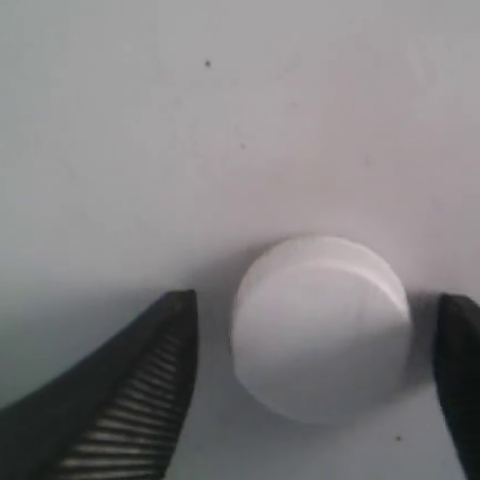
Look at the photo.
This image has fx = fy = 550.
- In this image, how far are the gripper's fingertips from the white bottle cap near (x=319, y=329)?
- Approximately 12 millimeters
